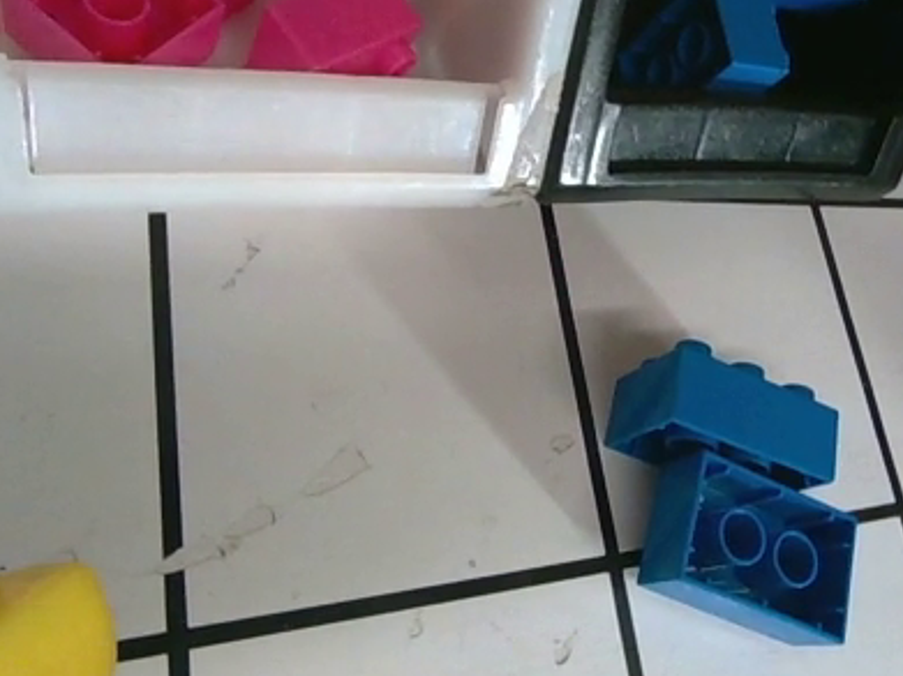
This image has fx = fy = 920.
Could the gripper sweep through the whole right half of the photo and hit the blue brick @ column 747, row 550?
(1) no
(2) yes
(2)
To put the blue brick @ column 747, row 550 dead centre, is aiming the camera a bit more to the right the correct fix?
(1) yes
(2) no
(1)
